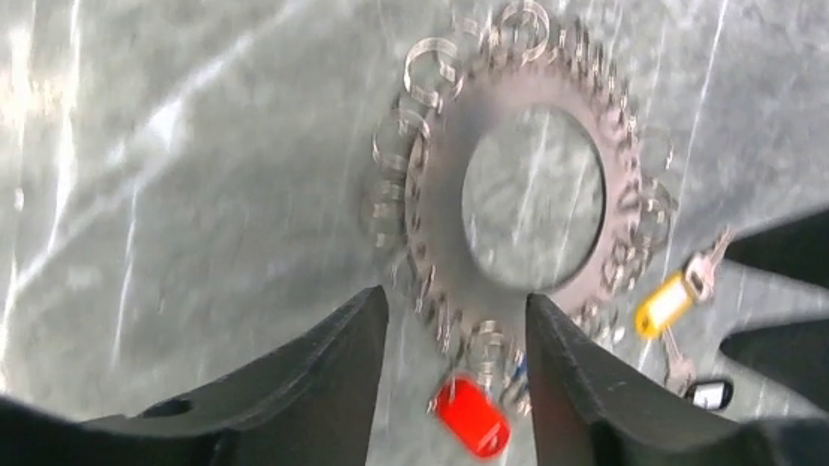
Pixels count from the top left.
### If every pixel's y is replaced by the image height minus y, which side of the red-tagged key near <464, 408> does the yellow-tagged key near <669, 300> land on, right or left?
Right

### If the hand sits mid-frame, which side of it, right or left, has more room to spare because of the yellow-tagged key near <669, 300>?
Left

